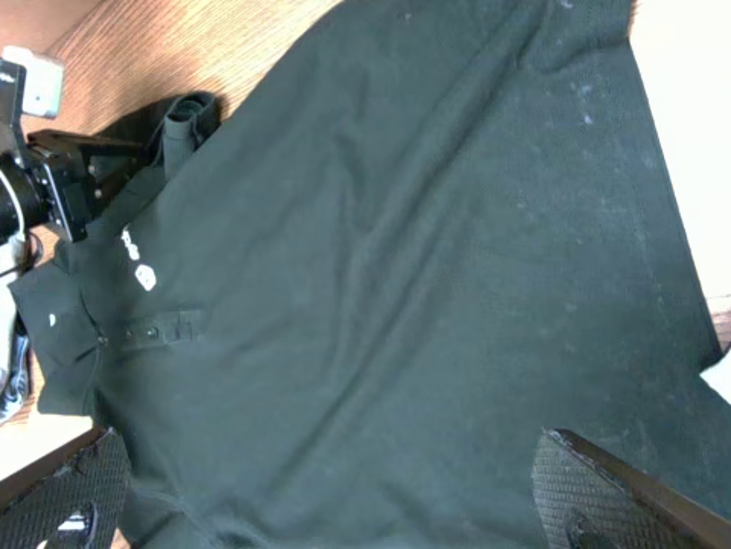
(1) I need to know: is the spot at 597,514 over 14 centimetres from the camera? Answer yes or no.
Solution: no
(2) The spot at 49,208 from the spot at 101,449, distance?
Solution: roughly 33.3 centimetres
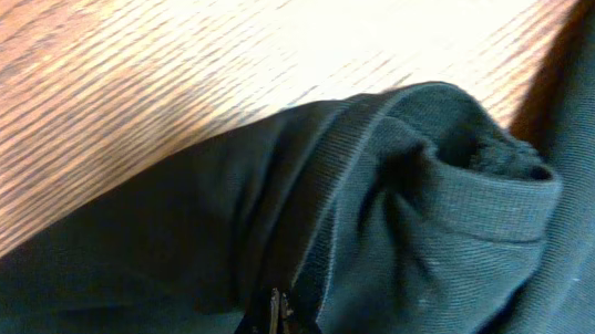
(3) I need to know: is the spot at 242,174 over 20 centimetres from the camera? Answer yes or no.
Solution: no
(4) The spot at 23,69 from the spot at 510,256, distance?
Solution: roughly 15.8 centimetres
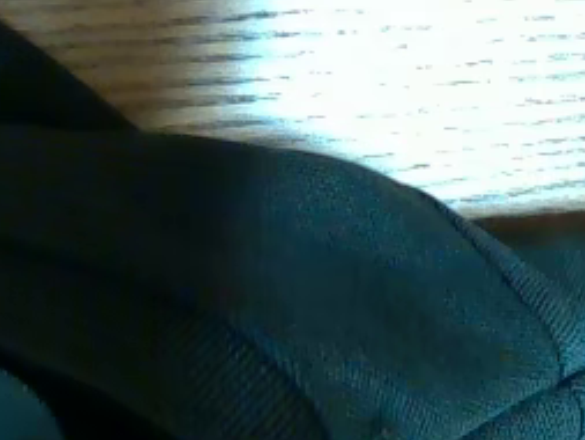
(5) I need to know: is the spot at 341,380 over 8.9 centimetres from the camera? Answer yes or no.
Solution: yes
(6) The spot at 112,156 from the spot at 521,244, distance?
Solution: roughly 9.7 centimetres
